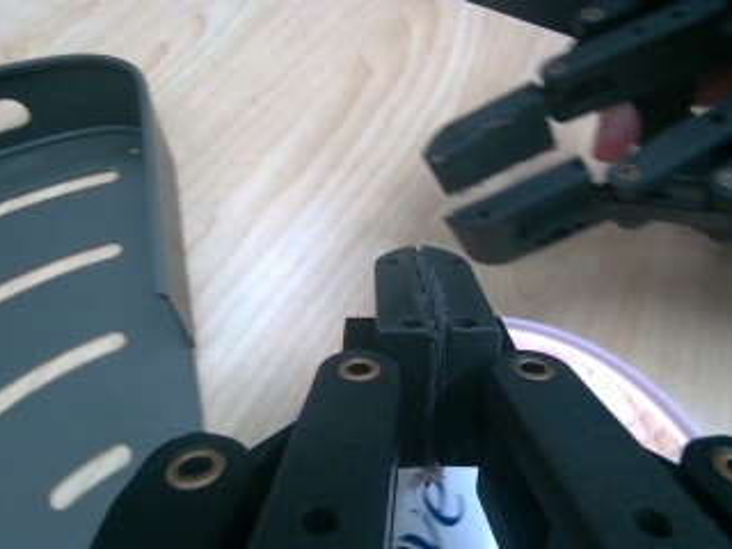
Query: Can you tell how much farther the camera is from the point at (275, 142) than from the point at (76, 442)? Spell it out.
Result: Eight centimetres.
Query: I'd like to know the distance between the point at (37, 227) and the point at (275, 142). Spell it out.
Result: Eleven centimetres.
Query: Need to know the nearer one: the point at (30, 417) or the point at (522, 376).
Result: The point at (522, 376).
